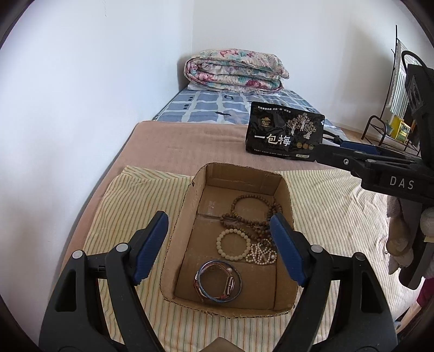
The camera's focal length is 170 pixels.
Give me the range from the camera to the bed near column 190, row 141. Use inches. 20.3 in
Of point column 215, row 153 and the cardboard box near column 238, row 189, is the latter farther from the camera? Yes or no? no
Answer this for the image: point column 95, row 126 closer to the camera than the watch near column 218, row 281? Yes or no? no
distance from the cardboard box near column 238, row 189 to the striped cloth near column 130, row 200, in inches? 9.3 in
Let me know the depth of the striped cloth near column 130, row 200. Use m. 0.320 m
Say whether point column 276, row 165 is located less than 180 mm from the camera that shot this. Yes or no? no
